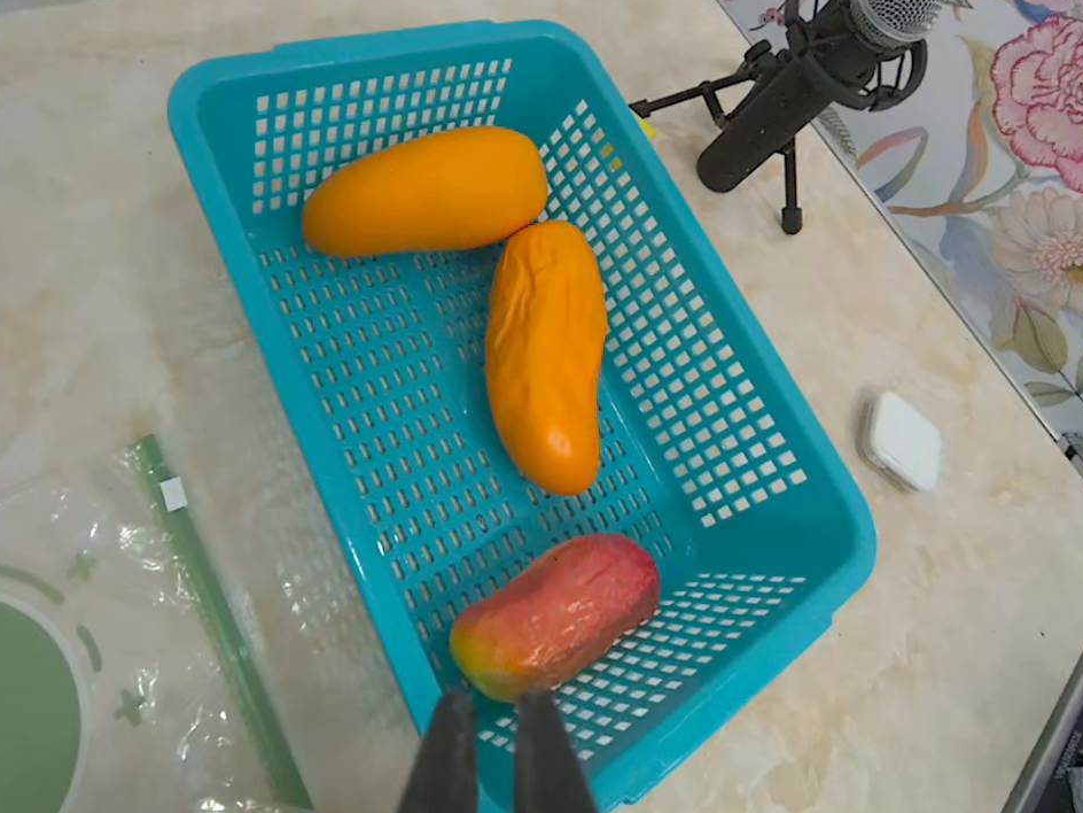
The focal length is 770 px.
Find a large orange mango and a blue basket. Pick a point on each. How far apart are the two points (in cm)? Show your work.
Large orange mango: pixel (444, 191), depth ≈ 43.0 cm
Blue basket: pixel (727, 482), depth ≈ 45.6 cm
Offset in the image plane ≈ 22.9 cm
Depth offset = 45.6 − 43.0 = 2.6 cm
Straight-line distance = √(offset in the image plane² + depth offset²) = √(22.9² + 2.6²) = 23.0 cm
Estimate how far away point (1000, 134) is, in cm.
70.6
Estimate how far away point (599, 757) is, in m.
0.301
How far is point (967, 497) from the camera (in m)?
0.599
